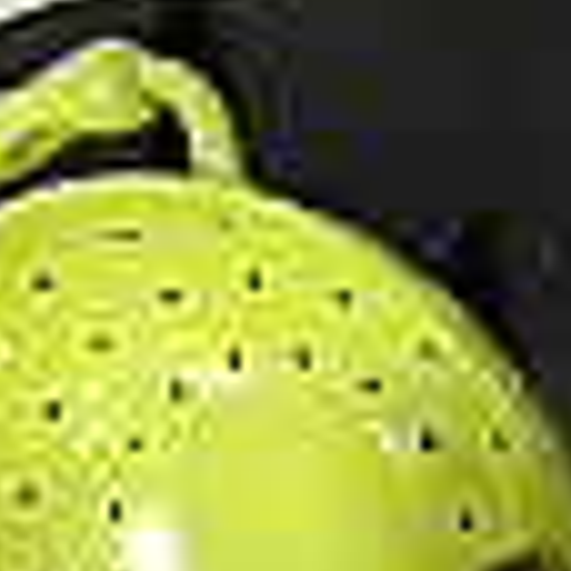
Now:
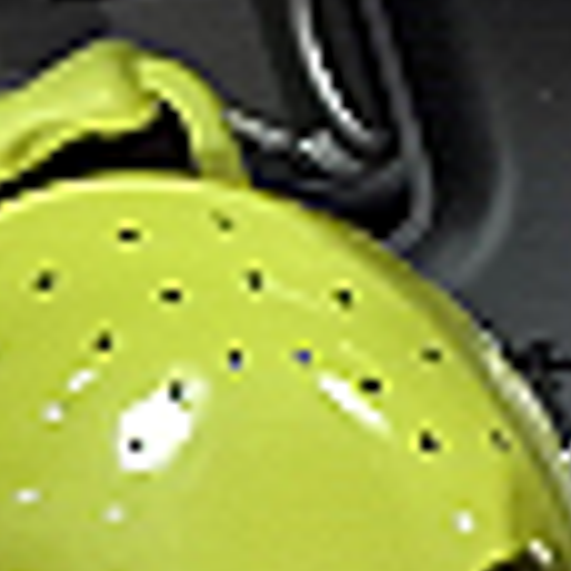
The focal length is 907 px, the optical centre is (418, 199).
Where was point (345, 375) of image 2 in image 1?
moved
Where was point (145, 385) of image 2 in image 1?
moved
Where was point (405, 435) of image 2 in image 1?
moved
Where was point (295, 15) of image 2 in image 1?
hidden
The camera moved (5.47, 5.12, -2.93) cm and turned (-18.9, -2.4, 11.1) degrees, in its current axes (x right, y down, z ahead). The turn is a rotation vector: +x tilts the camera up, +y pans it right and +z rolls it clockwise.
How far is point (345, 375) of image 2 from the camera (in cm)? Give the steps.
Same point in image 1: it moved, so can't triangulate
Depth ≈ 15.8 cm
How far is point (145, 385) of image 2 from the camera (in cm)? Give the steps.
Same point in image 1: it moved, so can't triangulate
Depth ≈ 16.4 cm
